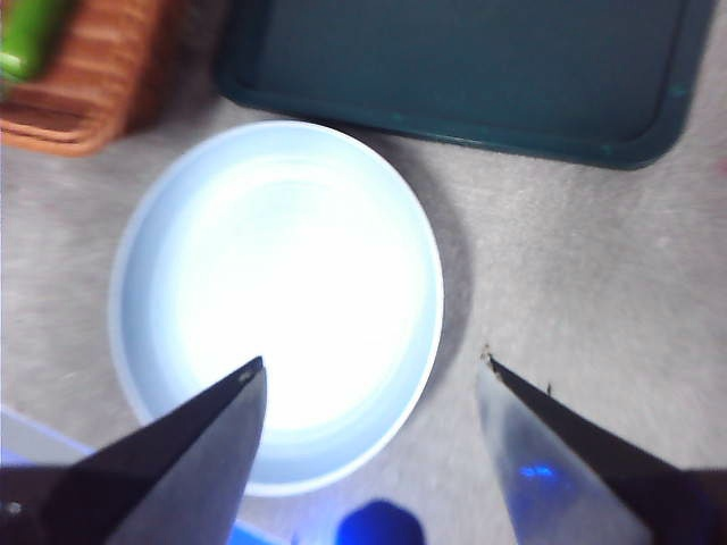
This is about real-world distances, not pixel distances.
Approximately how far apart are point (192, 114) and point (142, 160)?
0.05 m

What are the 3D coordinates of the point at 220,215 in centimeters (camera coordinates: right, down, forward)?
(-9.5, -3.5, 32.2)

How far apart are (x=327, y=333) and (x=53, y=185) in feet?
0.77

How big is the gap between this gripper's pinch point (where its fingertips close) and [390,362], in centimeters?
14.9

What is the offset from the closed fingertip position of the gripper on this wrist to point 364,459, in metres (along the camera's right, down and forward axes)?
(-0.004, 0.071, 0.130)

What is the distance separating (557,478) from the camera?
89mm

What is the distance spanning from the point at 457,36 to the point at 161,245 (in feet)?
0.72

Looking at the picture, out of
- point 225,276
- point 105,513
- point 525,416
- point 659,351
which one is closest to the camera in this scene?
point 105,513

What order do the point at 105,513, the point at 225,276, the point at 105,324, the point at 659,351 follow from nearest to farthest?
the point at 105,513
the point at 659,351
the point at 225,276
the point at 105,324

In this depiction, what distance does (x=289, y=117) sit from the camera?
0.32m

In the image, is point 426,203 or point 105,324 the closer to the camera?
point 426,203

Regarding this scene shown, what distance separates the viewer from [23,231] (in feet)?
1.22

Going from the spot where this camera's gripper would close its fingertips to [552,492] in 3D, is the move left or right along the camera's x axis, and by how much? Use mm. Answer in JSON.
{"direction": "right", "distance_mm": 32}

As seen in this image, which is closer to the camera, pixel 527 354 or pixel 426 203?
pixel 527 354

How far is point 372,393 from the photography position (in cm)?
28.2

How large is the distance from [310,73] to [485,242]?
0.15 metres

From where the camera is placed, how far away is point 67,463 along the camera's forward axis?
1.135 ft

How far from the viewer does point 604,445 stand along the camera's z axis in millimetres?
87

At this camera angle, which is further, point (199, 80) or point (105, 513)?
point (199, 80)

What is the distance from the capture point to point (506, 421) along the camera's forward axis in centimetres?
11.0

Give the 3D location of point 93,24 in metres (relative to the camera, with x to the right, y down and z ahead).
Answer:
(-0.194, -0.172, 0.357)

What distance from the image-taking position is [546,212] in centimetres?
26.3

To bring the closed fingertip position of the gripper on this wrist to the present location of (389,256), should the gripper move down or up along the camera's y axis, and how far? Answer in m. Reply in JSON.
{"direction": "up", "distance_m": 0.034}

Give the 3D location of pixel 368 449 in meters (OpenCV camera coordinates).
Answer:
(-0.002, 0.093, 0.267)

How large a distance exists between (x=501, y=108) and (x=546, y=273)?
0.09 metres

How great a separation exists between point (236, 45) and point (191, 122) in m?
0.06

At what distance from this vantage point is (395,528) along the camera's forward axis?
0.27 m
